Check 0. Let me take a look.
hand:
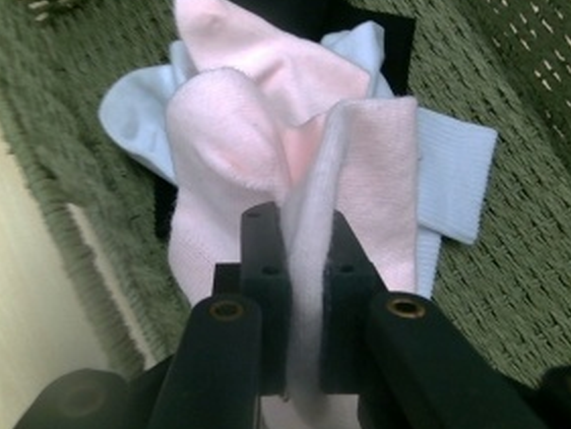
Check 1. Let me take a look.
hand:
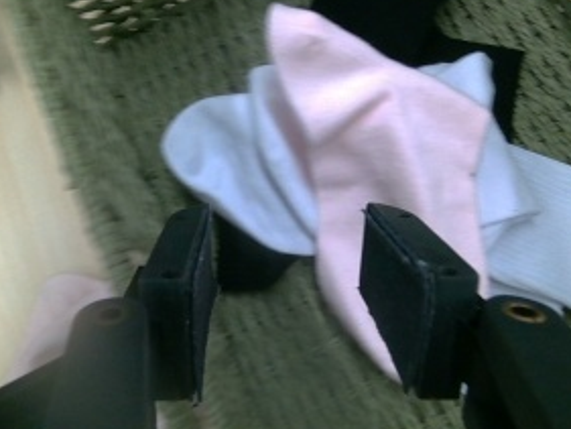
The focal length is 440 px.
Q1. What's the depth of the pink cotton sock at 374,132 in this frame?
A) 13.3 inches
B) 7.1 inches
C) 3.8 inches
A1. B

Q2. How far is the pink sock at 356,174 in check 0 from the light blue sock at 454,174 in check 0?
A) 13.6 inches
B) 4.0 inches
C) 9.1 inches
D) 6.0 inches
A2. D

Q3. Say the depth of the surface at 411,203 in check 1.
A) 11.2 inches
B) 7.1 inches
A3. B

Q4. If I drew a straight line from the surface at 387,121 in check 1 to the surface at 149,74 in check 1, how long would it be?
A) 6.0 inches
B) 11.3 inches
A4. A

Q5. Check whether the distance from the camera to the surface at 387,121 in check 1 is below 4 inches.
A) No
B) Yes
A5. A

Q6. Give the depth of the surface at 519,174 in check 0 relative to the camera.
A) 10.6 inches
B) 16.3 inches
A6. A

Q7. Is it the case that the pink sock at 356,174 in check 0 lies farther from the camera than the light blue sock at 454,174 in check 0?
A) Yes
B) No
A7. B

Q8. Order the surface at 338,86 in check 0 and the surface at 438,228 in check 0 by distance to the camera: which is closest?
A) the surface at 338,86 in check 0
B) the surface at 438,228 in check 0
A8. A

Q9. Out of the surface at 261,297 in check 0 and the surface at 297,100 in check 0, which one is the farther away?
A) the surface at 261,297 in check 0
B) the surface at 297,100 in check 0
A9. B

